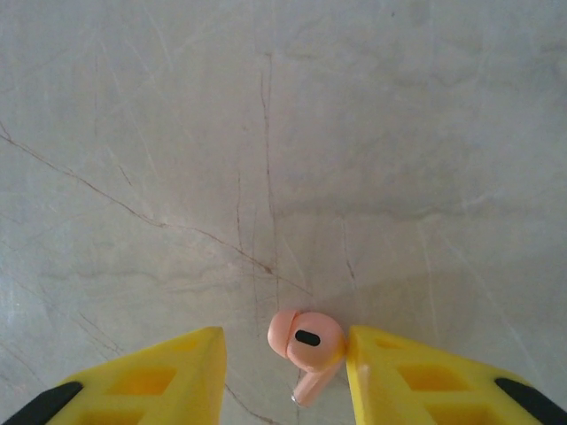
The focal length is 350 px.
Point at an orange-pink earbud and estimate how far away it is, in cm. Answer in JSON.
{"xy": [307, 338], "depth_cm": 9.5}
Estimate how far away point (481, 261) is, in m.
0.086
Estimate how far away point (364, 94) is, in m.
0.084
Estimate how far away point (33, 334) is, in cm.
13.4
